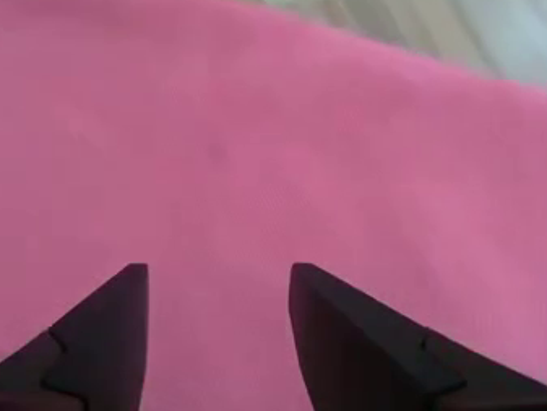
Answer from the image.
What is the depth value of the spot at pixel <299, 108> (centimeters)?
18.3 cm.

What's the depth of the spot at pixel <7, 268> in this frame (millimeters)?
Maybe 144 mm.

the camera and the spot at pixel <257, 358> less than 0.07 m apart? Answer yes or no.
no

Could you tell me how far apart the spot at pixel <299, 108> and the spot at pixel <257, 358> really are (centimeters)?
They're about 8.5 cm apart.

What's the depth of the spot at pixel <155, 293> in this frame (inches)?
That's 5.8 in.

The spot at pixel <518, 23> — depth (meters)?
I'd say 0.215 m.

